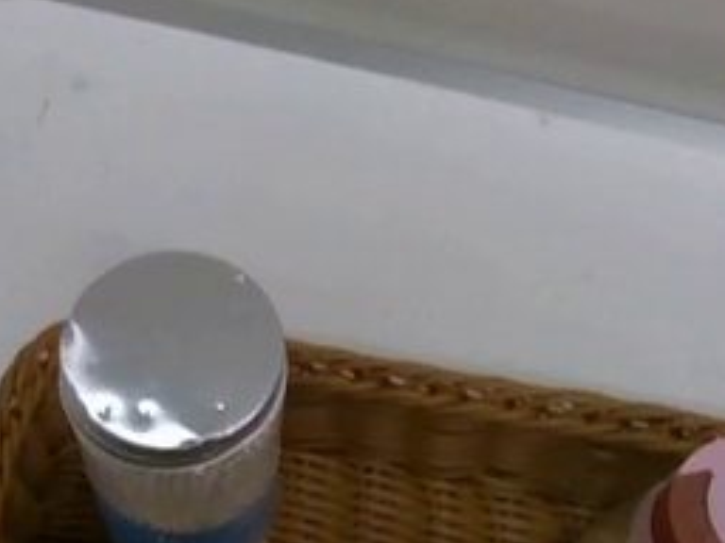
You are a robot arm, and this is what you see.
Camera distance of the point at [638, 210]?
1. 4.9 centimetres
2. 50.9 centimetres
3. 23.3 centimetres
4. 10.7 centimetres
2. 50.9 centimetres
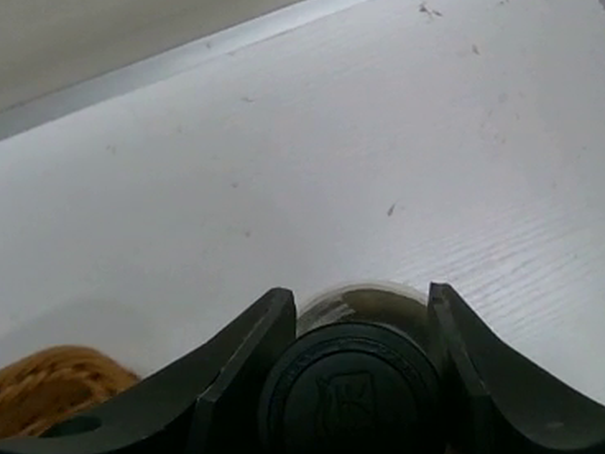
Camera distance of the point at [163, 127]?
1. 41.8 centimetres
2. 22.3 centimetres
1. 41.8 centimetres
